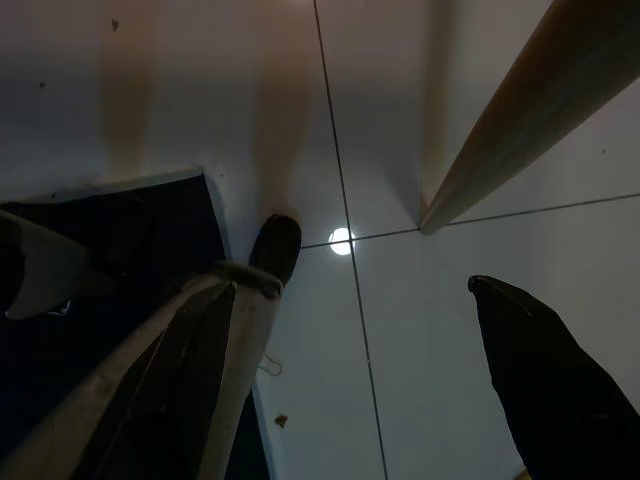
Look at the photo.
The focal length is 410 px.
Operator: Quick one: depth of point column 174, row 377? Reply in plain English.
Robot: It's 7.4cm away.
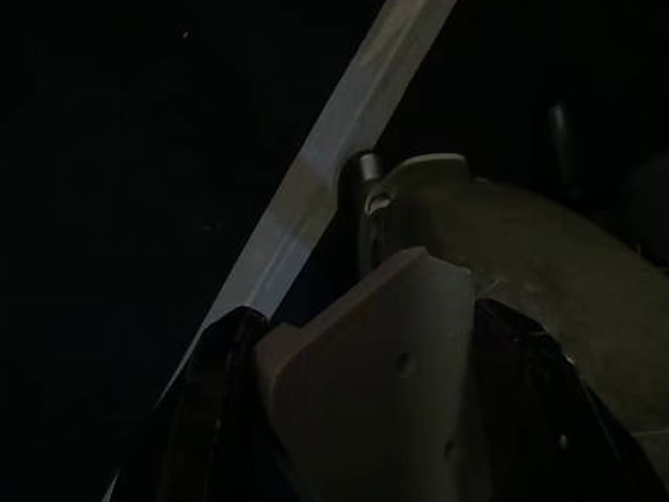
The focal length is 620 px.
Operator: Quick one: depth of point column 408, row 82? Reply in plain English.
Robot: It's 62.3cm away.
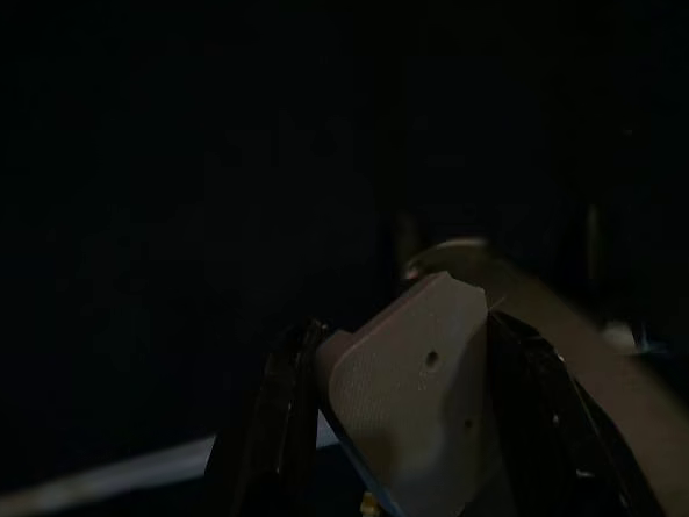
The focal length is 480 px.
Operator: Quick one: depth of point column 285, row 439? Reply in plain English.
Robot: It's 7.4cm away.
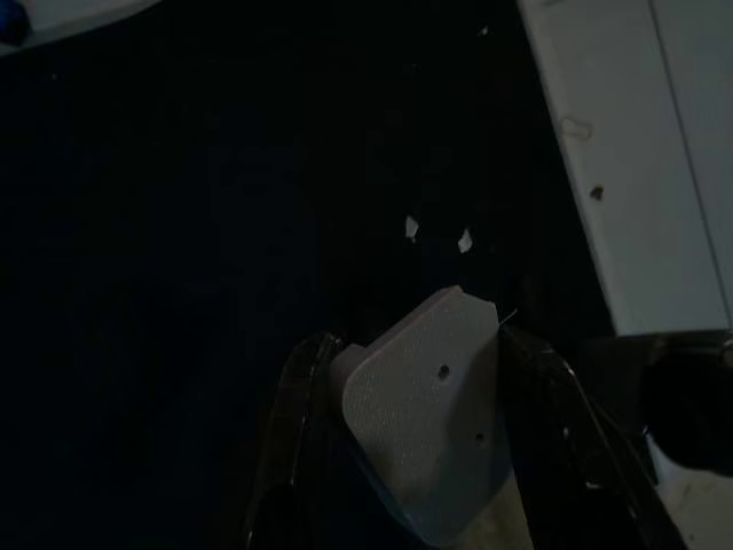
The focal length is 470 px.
Operator: Quick one: depth of point column 359, row 407? Reply in plain English.
Robot: It's 9.0cm away.
